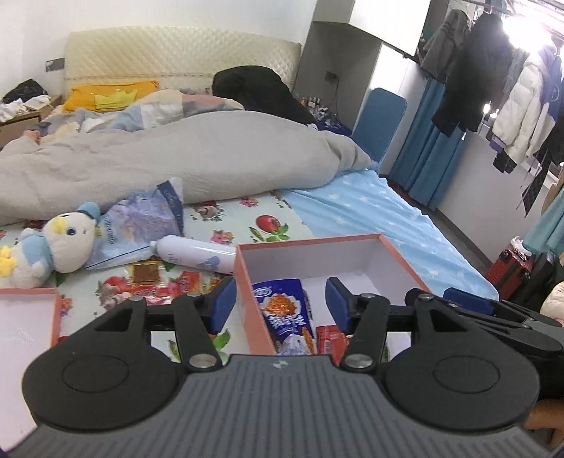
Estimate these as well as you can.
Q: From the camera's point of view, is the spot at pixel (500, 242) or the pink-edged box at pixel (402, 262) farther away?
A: spot at pixel (500, 242)
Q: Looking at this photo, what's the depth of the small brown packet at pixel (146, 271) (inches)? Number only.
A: 19.2
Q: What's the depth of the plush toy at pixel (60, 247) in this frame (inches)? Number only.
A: 14.6
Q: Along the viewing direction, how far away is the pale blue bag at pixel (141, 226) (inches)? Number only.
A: 20.2
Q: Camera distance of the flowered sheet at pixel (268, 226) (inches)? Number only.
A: 27.6
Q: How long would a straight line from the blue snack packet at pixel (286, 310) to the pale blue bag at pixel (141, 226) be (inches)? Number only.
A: 13.7
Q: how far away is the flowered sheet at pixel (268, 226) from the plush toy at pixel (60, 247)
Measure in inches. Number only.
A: 20.1
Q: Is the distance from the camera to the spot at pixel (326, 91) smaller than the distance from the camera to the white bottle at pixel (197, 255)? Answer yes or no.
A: no
